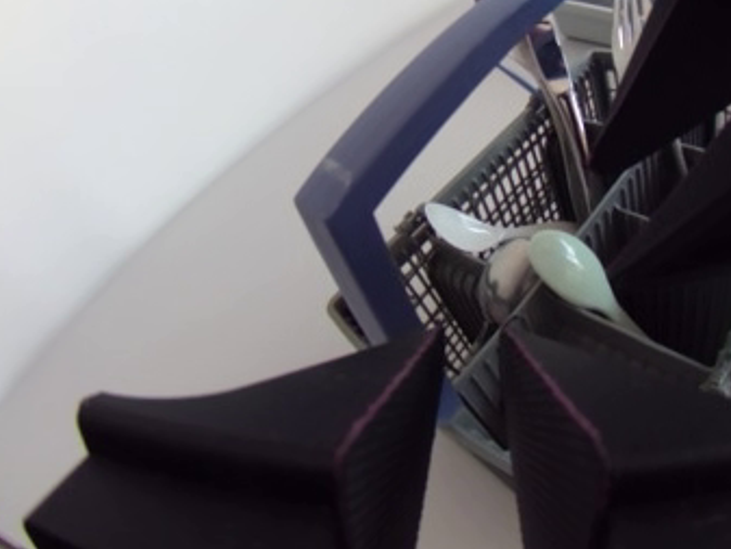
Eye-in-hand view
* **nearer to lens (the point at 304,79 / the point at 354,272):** the point at 354,272
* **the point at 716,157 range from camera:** 8.4 cm
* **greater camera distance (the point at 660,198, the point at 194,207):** the point at 194,207
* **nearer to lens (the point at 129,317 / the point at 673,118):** the point at 673,118
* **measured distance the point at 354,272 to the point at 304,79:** 63.0 cm
